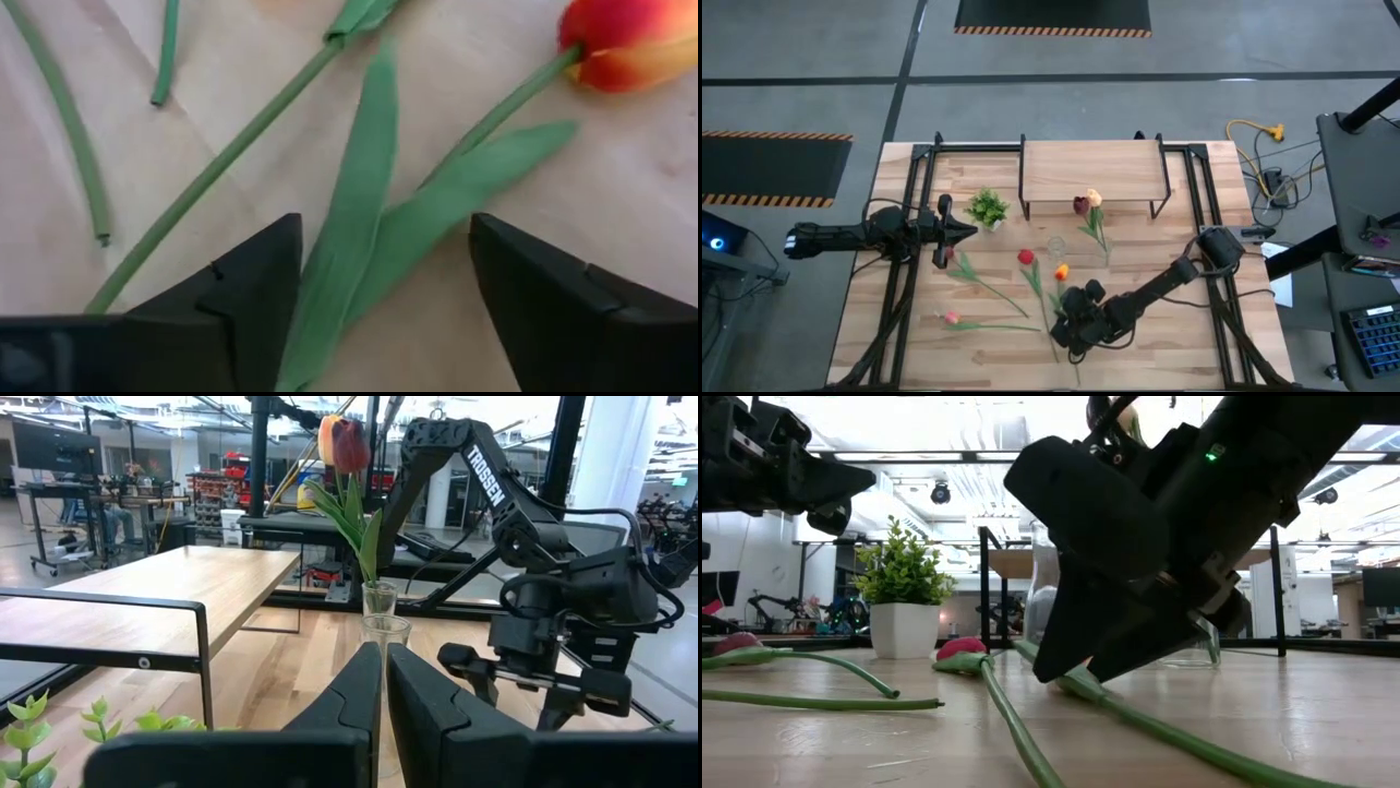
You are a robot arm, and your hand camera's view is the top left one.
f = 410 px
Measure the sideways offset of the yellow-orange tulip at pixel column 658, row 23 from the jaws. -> Right: 2.3 inches
